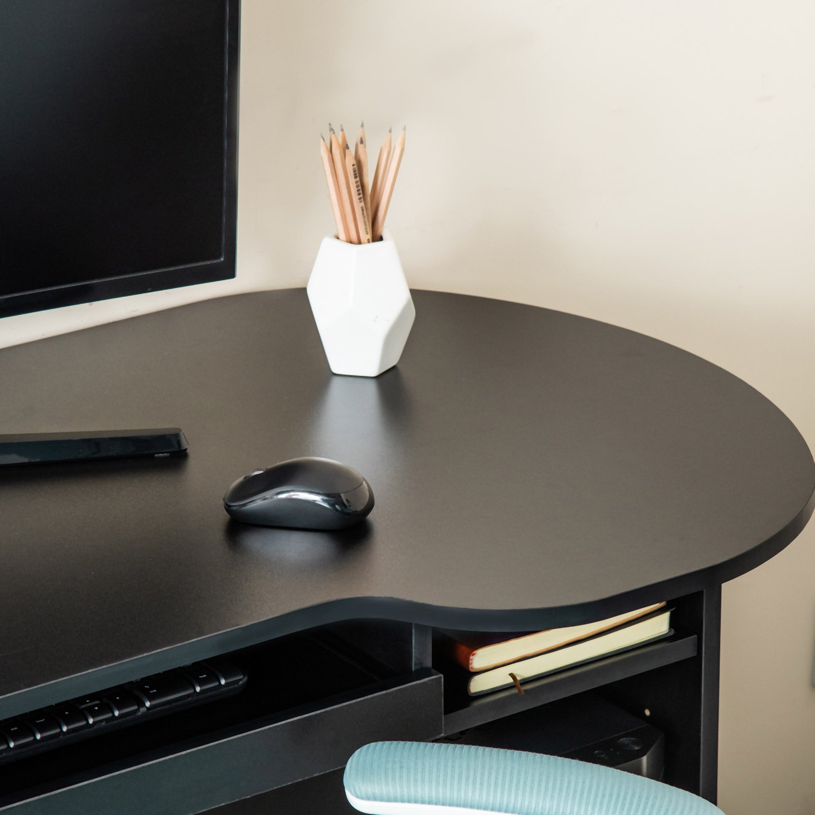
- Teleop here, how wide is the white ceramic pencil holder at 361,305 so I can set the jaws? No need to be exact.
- approx. 8 cm
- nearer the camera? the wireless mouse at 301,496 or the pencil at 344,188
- the wireless mouse
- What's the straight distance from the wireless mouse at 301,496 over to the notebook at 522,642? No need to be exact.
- approx. 17 cm
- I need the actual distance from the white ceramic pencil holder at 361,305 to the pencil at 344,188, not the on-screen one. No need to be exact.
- approx. 9 cm
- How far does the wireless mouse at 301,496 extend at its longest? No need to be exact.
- approx. 9 cm
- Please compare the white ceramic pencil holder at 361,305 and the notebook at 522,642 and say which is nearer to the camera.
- the notebook
